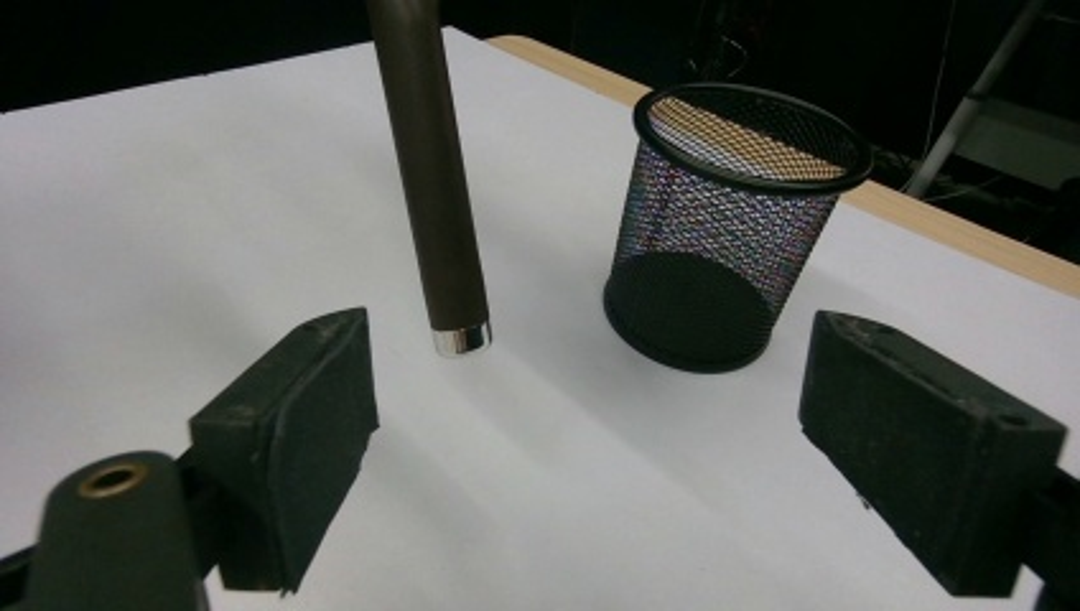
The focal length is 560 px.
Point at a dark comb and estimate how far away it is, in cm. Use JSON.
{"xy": [434, 204], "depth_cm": 15.5}
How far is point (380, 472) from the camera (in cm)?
20.0
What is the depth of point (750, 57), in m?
1.76
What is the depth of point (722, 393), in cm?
24.0
